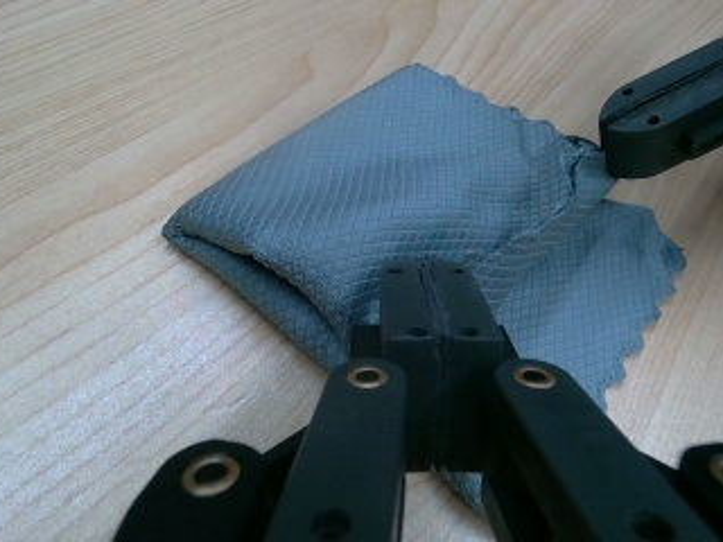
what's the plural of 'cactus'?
cacti or cactuses
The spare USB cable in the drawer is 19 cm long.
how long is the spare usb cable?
The spare USB cable is 19 cm long.
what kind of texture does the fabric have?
a fine grid or diamond pattern
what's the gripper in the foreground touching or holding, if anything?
Its closed fingers are at the folded blue-grey cloth, apparently touching or pinching it.
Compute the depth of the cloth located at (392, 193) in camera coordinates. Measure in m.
0.132
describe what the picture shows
A folded blue-grey cloth lies on a light wood-grain surface, with a black gripper over it in the foreground and another black gripper-like part at its right edge.
